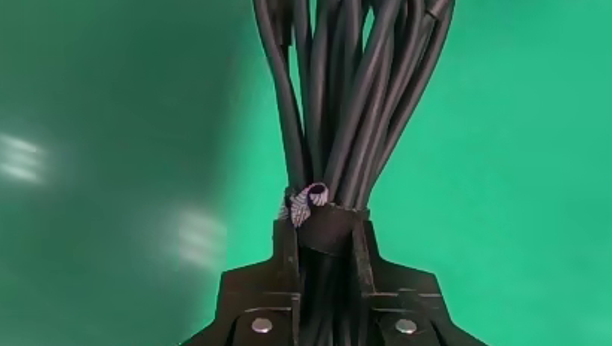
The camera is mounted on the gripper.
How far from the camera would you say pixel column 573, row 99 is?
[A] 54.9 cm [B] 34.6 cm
B
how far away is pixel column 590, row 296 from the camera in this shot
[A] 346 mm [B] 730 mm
A
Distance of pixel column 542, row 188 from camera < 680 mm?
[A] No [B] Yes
B
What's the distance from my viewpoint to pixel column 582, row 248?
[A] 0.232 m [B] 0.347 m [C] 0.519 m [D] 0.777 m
B
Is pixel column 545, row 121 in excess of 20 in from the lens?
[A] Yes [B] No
B
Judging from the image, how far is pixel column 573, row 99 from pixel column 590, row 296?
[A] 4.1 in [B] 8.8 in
A
